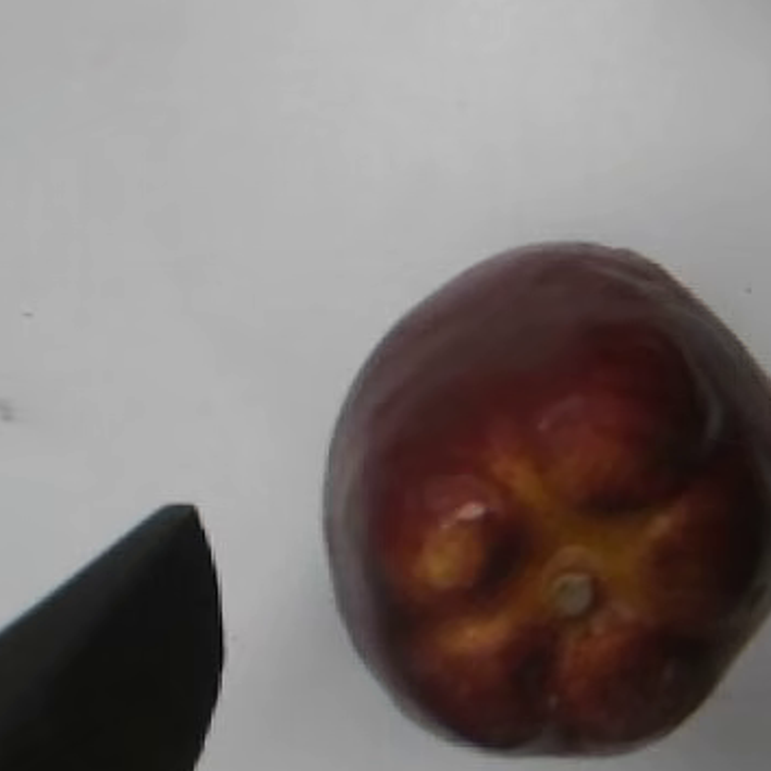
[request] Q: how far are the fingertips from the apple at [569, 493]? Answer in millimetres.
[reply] 15 mm
